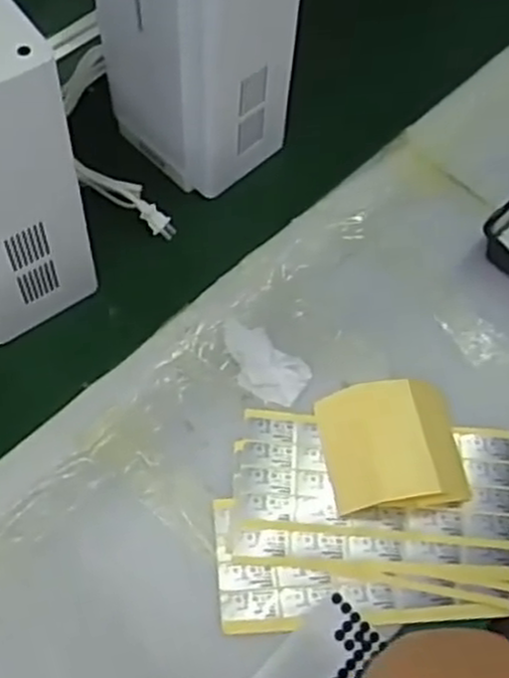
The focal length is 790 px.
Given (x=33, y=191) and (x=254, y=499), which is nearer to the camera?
(x=33, y=191)

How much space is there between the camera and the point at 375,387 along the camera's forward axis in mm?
823

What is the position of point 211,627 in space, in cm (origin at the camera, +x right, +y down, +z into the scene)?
(-4.0, 26.4, 74.0)

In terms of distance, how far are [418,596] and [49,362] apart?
1.456ft

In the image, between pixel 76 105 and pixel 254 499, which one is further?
pixel 76 105

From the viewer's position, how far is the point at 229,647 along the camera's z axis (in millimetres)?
734

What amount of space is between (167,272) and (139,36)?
25.8cm

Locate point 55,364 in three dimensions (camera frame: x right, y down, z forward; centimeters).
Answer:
(-21.7, 2.7, 85.5)

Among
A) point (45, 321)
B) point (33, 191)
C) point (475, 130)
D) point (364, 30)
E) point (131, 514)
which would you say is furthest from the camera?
point (475, 130)

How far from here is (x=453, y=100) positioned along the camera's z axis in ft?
3.549

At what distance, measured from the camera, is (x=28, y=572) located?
0.741m

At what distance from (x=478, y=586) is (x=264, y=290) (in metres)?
0.361

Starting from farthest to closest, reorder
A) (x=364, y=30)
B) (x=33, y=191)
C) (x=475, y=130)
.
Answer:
(x=475, y=130), (x=364, y=30), (x=33, y=191)

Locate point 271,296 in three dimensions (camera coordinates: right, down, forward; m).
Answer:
(0.019, -0.047, 0.870)

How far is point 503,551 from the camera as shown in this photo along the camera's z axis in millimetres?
779

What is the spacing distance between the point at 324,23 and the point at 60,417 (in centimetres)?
62.1

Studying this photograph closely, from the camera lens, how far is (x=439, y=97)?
3.491 ft

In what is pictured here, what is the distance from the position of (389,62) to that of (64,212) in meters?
0.481

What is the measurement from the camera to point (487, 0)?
3.746 ft

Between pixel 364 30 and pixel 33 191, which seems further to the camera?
pixel 364 30

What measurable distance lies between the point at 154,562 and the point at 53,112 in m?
0.421

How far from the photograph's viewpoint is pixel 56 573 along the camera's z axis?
0.742 metres

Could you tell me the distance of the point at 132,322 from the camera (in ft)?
2.838
